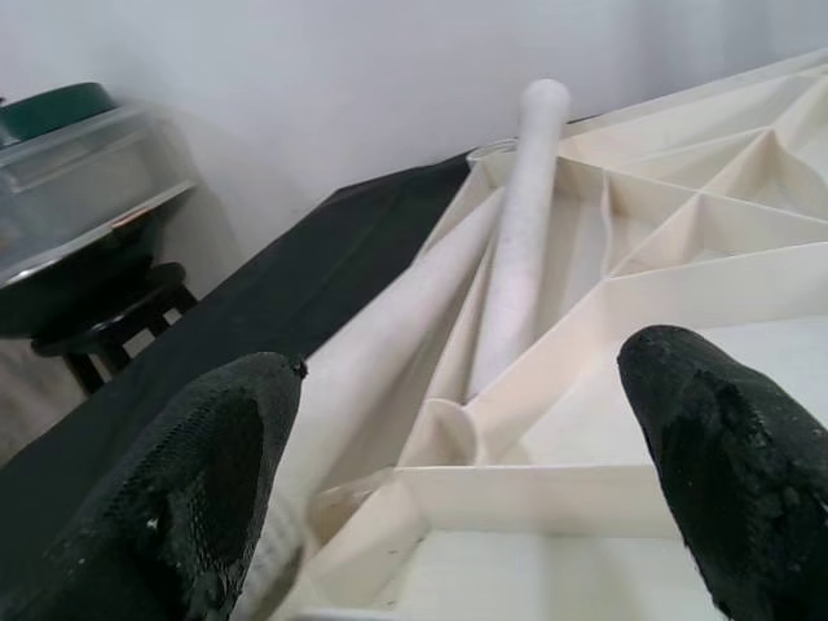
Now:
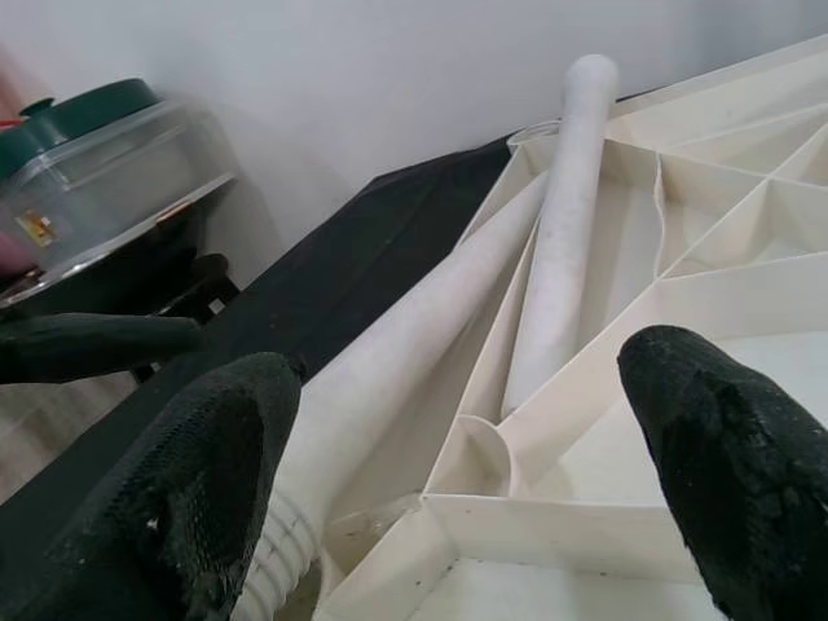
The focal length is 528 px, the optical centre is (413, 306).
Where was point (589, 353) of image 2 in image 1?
[545, 344]
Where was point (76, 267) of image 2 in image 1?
[24, 272]
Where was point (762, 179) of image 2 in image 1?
[694, 193]
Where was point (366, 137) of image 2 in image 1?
[329, 150]
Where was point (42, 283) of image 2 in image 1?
out of view
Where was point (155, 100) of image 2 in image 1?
[113, 105]
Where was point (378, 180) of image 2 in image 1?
[340, 192]
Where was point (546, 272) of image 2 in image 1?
[506, 273]
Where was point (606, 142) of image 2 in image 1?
[559, 160]
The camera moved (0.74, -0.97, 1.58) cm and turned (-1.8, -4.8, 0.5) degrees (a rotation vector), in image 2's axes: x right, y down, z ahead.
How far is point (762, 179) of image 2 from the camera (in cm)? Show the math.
Same point in image 1: (694, 193)
Lens distortion: small
Corrected for the turn = (694, 193) rotated by (1.8, 4.8, -0.5) degrees = (755, 167)
Disparity in y = 167 - 179 = -12 px
Pixels from centre = 167 - 306 = -139 px
Depth = (focal length × move down - pixels from centre × move ahead) / disparity = (528 × (-0.97) - (-139) × 1.58) / (-12) = (-512.16 - (-219.62)) / (-12) = -292.54 / (-12) = 24.4 cm
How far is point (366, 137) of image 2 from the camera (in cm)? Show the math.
Same point in image 1: (329, 150)
Lens distortion: small
Corrected for the turn = (329, 150) rotated by (1.8, 4.8, -0.5) degrees = (372, 134)
Disparity in x = 372 - 366 = 6 px, too small to triangulate
Depth by eye ≈ 78.1 cm
